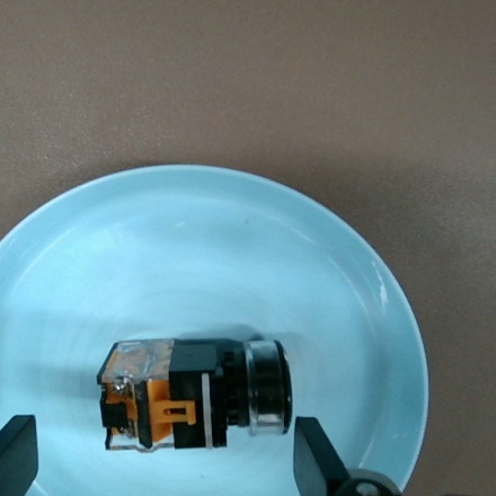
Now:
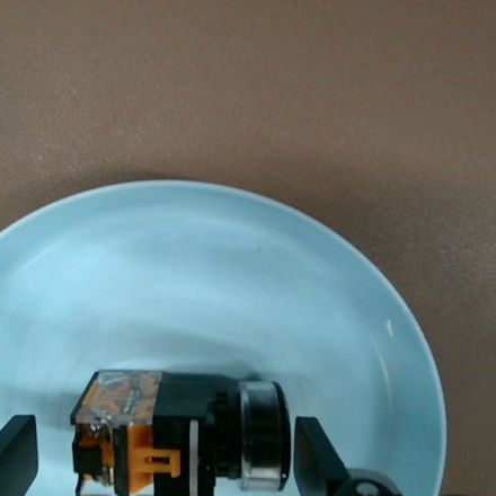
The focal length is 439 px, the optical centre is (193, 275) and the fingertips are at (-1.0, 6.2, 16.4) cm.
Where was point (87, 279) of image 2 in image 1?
[97, 261]
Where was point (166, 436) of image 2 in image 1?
[182, 390]
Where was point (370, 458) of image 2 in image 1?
[363, 404]
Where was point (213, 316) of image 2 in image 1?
[216, 286]
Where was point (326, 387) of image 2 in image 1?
[320, 342]
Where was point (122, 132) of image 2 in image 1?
[116, 128]
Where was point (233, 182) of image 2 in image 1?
[219, 163]
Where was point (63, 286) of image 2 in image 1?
[76, 270]
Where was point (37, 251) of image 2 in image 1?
[50, 241]
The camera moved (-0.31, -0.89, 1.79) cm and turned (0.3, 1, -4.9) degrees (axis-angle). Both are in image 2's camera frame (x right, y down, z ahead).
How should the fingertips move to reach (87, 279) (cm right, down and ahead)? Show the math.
In image 1: (97, 261)
Lens distortion: small
Corrected for the turn = (97, 261) rotated by (-0.3, -1, 4.9) degrees = (90, 255)
Shift in y = 255 − 279 = -24 px
Pixels from centre = 255 − 275 = -20 px
Depth = (focal length × move down − pixels from centre × move ahead) ÷ shift = (439 × (-0.89) − (-20) × 1.79) ÷ (-24) = (-390.71 − (-35.8)) ÷ (-24) = -354.91 ÷ (-24) = 14.8 cm
Right of the camera = (x − centre x) × depth ÷ focal length = (87 − 193) × 14.8 ÷ 439 = -3.6 cm
Down from the camera = (y − centre y) × depth ÷ focal length = (279 − 275) × 14.8 ÷ 439 = 0.1 cm
Offset = (right, down, depth) − fingertips = (-3.6, 0.1, 14.8) − (-1.0, 6.2, 16.4) = (-2.6, -6.1, -1.6) cm
Would the fingertips close on that exact spot? no
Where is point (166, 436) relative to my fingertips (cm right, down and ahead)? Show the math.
In image 1: (182, 390)
Lens distortion: small
Corrected for the turn = (182, 390) rotated by (-0.3, -1, 4.9) degrees = (164, 391)
Shift in y = 391 − 436 = -45 px
Pixels from centre = 391 − 275 = 116 px
Depth = (focal length × move down − pixels from centre × move ahead) ÷ shift = (439 × (-0.89) − 116 × 1.79) ÷ (-45) = (-390.71 − 207.64) ÷ (-45) = -598.35 ÷ (-45) = 13.3 cm
Right of the camera = (x − centre x) × depth ÷ focal length = (166 − 193) × 13.3 ÷ 439 = -0.8 cm
Down from the camera = (y − centre y) × depth ÷ focal length = (436 − 275) × 13.3 ÷ 439 = 4.9 cm
Offset = (right, down, depth) − fingertips = (-0.8, 4.9, 13.3) − (-1.0, 6.2, 16.4) = (0.2, -1.3, -3.1) cm
Would the fingertips close on that exact spot? maybe
